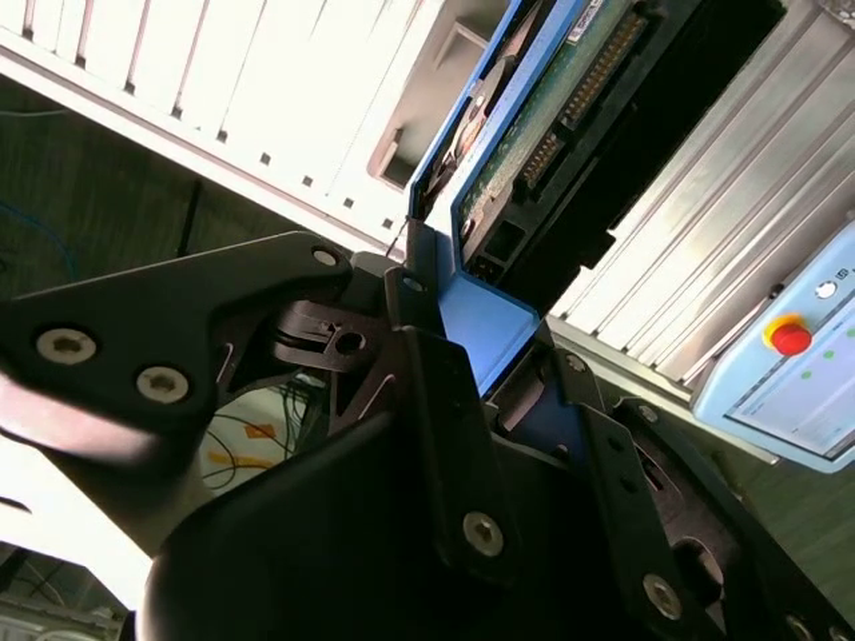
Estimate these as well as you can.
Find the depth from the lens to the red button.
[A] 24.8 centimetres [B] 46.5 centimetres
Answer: [B]
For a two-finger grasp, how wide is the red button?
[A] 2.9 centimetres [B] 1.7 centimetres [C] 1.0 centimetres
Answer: [A]
